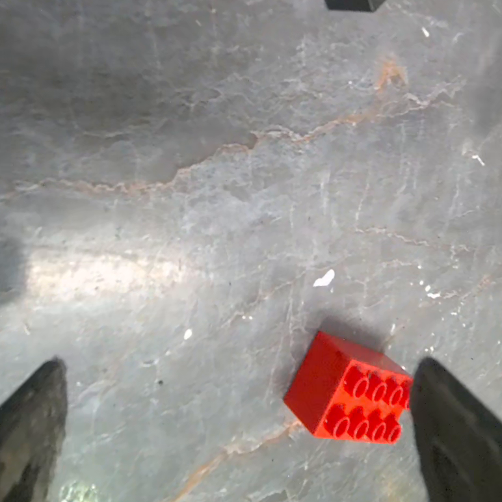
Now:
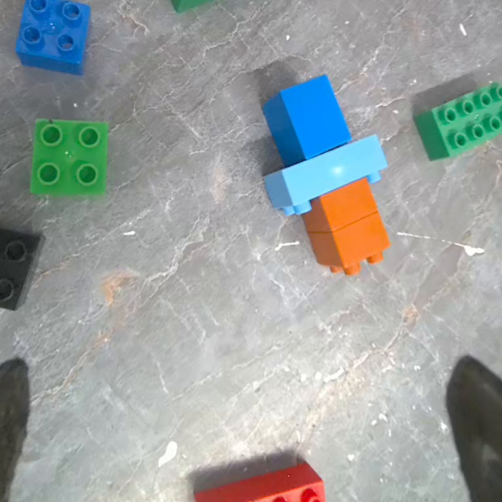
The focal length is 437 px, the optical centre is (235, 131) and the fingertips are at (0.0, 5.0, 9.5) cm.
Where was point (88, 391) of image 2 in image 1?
[315, 164]
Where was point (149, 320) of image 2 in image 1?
[386, 136]
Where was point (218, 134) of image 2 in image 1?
out of view
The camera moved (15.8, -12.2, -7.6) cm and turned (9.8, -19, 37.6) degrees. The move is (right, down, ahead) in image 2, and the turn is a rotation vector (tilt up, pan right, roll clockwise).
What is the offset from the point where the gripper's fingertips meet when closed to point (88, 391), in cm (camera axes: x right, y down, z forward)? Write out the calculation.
In image 1: (315, 164)
Lens distortion: small
With the camera's turn undone = (315, 164) rotated by (-9.8, 19, -37.6) degrees = (503, 129)
Disparity in x = 503 - 88 = 415 px
Pixels from centre = 503 - 235 = 268 px
Depth = (focal length * move right - pixels from centre * move ahead) / disparity = (437 * 15.8 - 268 * (-7.6)) / 415 = (6904.6 - (-2036.8)) / 415 = 8941.4 / 415 = 21.5 cm
Right of the camera ~ -7.2 cm
Down from the camera ~ 12.0 cm
Offset = (right, down, depth) - fingertips = (-7.2, 12.0, 21.5) - (0.0, 5.0, 9.5) = (-7.2, 7.0, 12.0) cm
Between the fingers? no
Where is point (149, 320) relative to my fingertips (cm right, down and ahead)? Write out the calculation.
In image 1: (386, 136)
Lens distortion: small
With the camera's turn undone = (386, 136) rotated by (-9.8, 19, -37.6) degrees = (554, 51)
Disparity in x = 554 - 149 = 405 px
Pixels from centre = 554 - 235 = 319 px
Depth = (focal length * move right - pixels from centre * move ahead) / disparity = (437 * 15.8 - 319 * (-7.6)) / 405 = (6904.6 - (-2424.4)) / 405 = 9329 / 405 = 23.0 cm
Right of the camera ~ -4.5 cm
Down from the camera ~ 9.3 cm
Offset = (right, down, depth) - fingertips = (-4.5, 9.3, 23.0) - (0.0, 5.0, 9.5) = (-4.5, 4.3, 13.5) cm
Between the fingers? no
